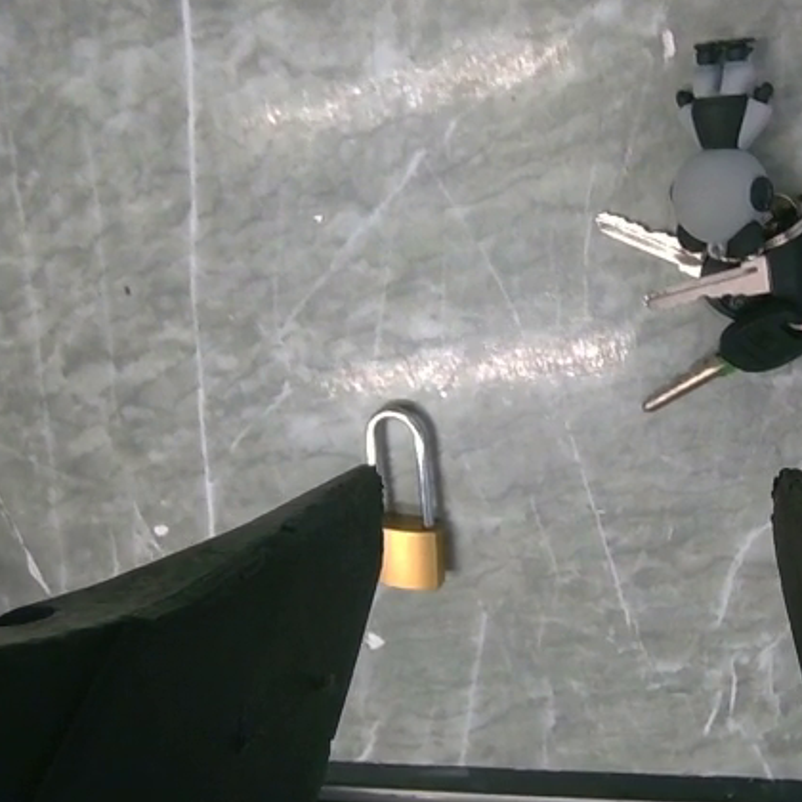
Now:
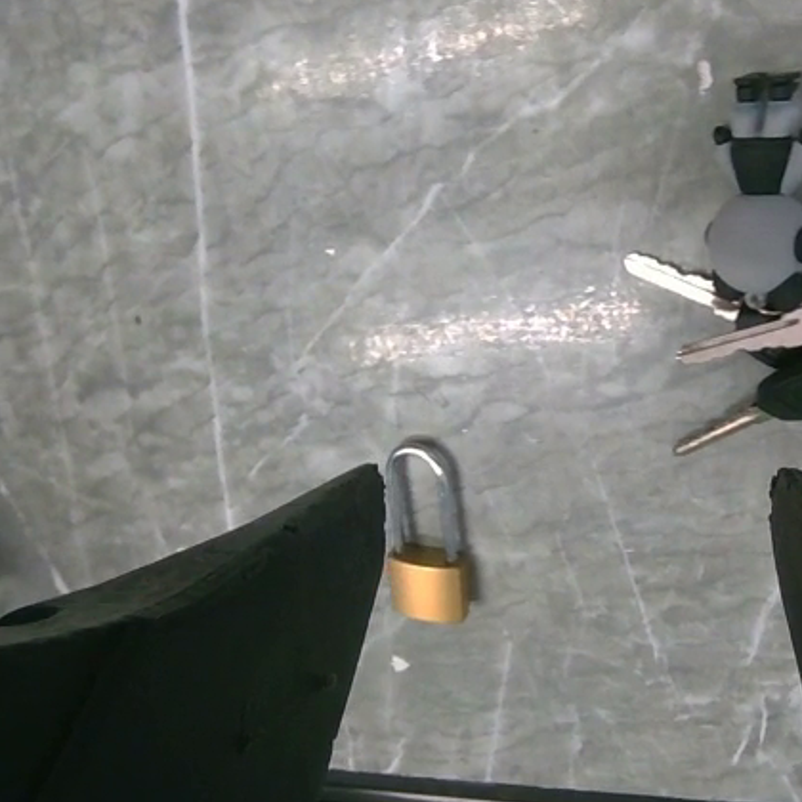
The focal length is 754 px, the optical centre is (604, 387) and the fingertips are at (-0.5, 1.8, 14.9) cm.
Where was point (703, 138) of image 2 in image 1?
[667, 102]
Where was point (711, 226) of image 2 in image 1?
[675, 183]
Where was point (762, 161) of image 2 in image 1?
[720, 118]
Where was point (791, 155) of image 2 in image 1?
[746, 111]
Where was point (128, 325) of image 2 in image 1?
[118, 296]
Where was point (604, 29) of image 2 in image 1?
[577, 2]
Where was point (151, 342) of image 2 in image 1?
[140, 313]
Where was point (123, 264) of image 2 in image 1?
[115, 235]
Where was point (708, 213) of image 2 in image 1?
[672, 172]
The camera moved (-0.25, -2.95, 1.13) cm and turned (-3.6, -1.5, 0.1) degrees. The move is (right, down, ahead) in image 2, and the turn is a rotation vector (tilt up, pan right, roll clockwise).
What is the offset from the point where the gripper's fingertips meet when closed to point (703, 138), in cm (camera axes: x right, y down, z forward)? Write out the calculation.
Match in image 1: (667, 102)
Lens distortion: small
Without the rotation = (667, 102) rotated by (3.6, 1.5, -0.1) degrees = (688, 46)
Shift in y = 46 − 138 = -92 px
Pixels from centre = 46 − 387 = -341 px
Depth = (focal length × move down − pixels from centre × move ahead) / shift = (754 × (-2.95) − (-341) × 1.13) / (-92) = (-2224.3 − (-385.33)) / (-92) = -1838.97 / (-92) = 20.0 cm
Right of the camera = (x − centre x) × depth / focal length = (703 − 604) × 20.0 / 754 = 2.6 cm
Down from the camera = (y − centre y) × depth / focal length = (138 − 387) × 20.0 / 754 = -6.6 cm
From the fingertips = (right, down, depth) − fingertips = (2.6, -6.6, 20.0) − (-0.5, 1.8, 14.9) = (3.1, -8.4, 5.1) cm
Between the fingers? no
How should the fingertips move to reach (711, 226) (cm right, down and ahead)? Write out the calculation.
Match in image 1: (675, 183)
Lens distortion: small
Without the rotation = (675, 183) rotated by (3.6, 1.5, -0.1) degrees = (696, 130)
Shift in y = 130 − 226 = -96 px
Pixels from centre = 130 − 387 = -257 px
Depth = (focal length × move down − pixels from centre × move ahead) / shift = (754 × (-2.95) − (-257) × 1.13) / (-96) = (-2224.3 − (-290.41)) / (-96) = -1933.89 / (-96) = 20.1 cm
Right of the camera = (x − centre x) × depth / focal length = (711 − 604) × 20.1 / 754 = 2.9 cm
Down from the camera = (y − centre y) × depth / focal length = (226 − 387) × 20.1 / 754 = -4.3 cm
From the fingertips = (right, down, depth) − fingertips = (2.9, -4.3, 20.1) − (-0.5, 1.8, 14.9) = (3.4, -6.1, 5.2) cm
Between the fingers? no
